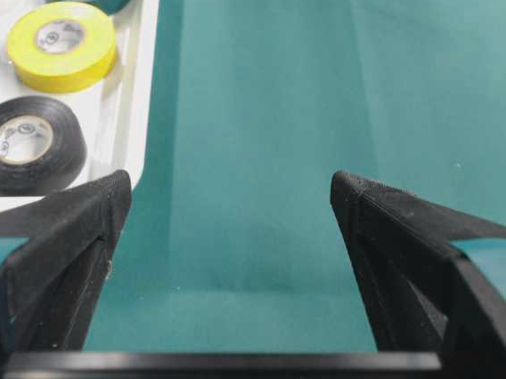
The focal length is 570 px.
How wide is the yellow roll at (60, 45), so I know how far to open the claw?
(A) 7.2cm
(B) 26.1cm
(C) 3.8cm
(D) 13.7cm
A
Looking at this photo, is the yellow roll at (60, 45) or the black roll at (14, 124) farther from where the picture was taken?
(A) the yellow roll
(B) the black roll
A
